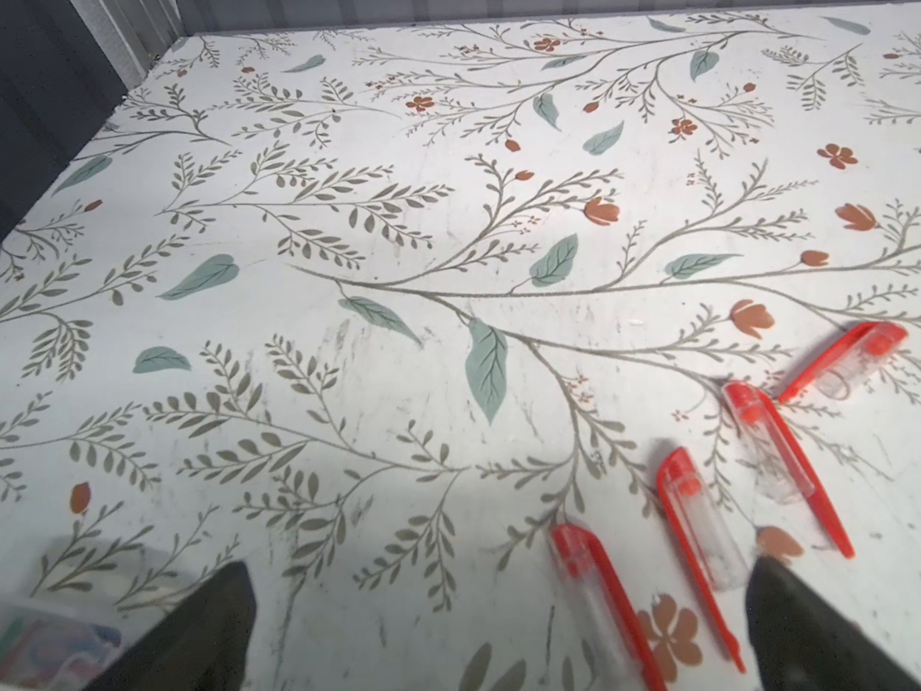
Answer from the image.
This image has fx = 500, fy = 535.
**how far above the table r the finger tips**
approx. 46 mm

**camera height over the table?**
approx. 152 mm

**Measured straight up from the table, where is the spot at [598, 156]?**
approx. 0 mm

